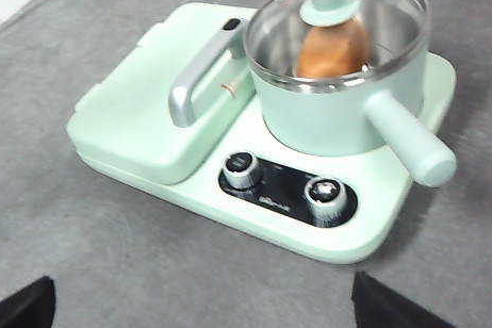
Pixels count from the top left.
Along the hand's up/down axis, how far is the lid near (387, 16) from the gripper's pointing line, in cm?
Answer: up 4.8
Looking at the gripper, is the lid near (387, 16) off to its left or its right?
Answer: right
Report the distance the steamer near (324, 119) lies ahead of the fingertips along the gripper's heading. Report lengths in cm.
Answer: 29.4
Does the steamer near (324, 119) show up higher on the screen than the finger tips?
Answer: yes
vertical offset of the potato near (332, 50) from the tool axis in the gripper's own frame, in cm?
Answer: up 2.2
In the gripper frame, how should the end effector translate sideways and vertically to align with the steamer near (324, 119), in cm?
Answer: right 10.2 and down 3.2
